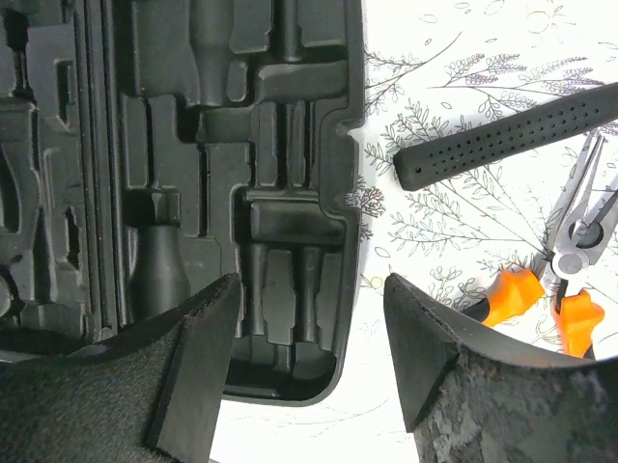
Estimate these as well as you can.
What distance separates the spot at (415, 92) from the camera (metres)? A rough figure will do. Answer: 0.20 metres.
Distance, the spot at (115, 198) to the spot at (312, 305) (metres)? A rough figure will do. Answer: 0.13 metres.
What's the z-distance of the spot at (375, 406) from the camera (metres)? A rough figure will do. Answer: 0.22 metres.
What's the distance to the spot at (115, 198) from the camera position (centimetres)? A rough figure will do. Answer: 22 centimetres.
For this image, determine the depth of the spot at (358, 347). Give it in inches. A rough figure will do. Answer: 9 inches.
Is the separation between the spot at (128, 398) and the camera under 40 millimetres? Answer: No.
